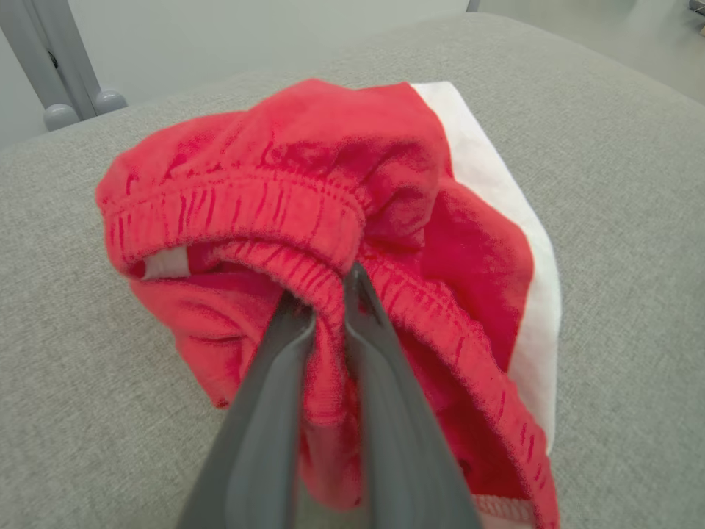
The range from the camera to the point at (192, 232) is 8.0 cm.
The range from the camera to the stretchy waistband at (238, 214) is 8.0 cm.
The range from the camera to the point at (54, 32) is 37.2 cm.
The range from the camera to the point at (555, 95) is 32.4 cm.
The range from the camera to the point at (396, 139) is 9.1 cm.
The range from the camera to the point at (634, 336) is 18.3 cm.
